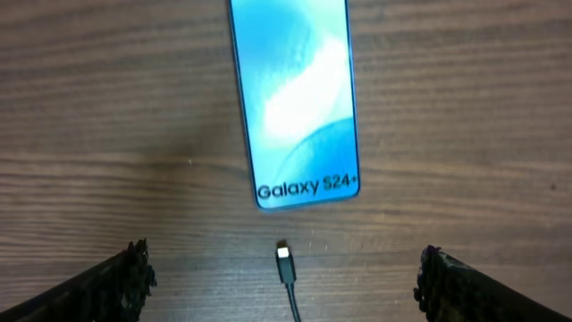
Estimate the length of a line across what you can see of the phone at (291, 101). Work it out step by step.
True size ≈ 7.5 cm
Edge pixels: (242, 106), (354, 96)
Size in pixels = √((354 − 242)² + (106 − 96)²) = 112 px
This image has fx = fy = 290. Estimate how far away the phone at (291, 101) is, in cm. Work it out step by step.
Depth = focal length × true size / size in pixels = 290 × 7.5 / 112 = 19.4 cm
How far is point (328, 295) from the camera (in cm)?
22.6
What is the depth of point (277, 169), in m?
0.196
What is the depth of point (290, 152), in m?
0.196
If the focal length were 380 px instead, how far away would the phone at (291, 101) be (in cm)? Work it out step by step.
Depth = focal length × true size / size in pixels = 380 × 7.5 / 112 = 25.4 cm
